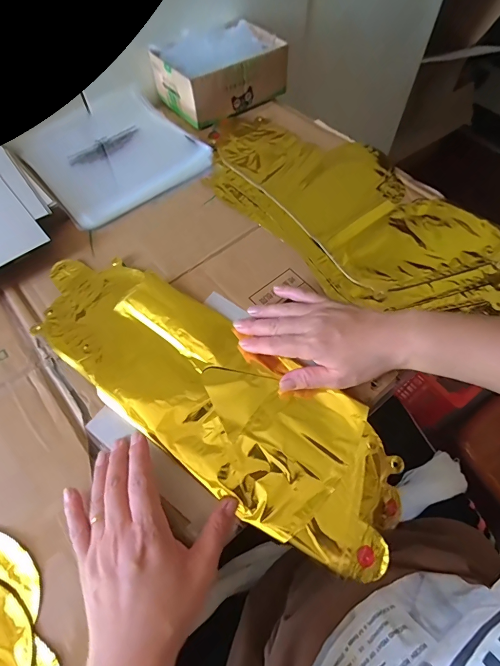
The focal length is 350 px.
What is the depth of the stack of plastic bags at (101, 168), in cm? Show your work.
Edges: (16, 147), (211, 165)
True size ≈ 28.6 cm
Apparent size = √((211 − 16)² + (165 − 147)²) = 196 px
Distance from the camera = focal length × true size / apparent size = 350 × 28.6 / 196 = 51.1 cm
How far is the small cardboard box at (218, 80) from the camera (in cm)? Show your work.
Edges: (158, 94), (288, 46)
True size ≈ 22.1 cm
Apparent size = √((288 − 158)² + (94 − 46)²) = 139 px
Distance from the camera = focal length × true size / apparent size = 350 × 22.1 / 139 = 55.6 cm
